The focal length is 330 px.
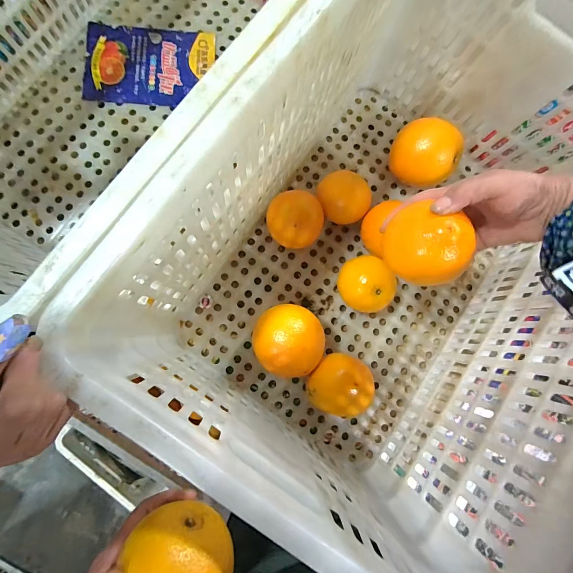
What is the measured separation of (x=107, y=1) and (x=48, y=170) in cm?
31.4

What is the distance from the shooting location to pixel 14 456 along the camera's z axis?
0.685ft

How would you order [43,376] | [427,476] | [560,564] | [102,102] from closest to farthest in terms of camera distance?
[43,376]
[560,564]
[427,476]
[102,102]

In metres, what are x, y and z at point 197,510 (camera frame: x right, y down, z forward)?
(-0.078, 0.196, 0.292)

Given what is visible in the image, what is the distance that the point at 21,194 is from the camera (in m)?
0.52

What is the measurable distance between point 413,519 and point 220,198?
416 mm

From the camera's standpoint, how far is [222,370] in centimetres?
52.1

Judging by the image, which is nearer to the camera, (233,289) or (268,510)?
(268,510)

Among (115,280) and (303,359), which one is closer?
(115,280)

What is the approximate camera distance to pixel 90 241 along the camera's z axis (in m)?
0.24

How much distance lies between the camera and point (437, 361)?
0.55 metres

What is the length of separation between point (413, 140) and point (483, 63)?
0.13m

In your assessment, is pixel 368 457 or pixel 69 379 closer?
pixel 69 379

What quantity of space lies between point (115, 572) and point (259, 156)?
0.39m

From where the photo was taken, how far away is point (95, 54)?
560mm

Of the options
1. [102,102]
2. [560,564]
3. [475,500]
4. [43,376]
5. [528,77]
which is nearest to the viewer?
[43,376]

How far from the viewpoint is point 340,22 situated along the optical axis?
1.075 ft

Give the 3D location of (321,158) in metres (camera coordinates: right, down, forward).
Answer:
(0.062, -0.224, 0.585)

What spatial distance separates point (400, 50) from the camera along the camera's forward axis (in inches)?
20.98

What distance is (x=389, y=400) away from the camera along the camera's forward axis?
54.2 cm

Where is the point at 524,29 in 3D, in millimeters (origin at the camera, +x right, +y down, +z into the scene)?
(291, -315, 409)

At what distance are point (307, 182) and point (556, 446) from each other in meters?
0.47

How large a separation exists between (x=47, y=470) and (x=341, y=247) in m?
1.35
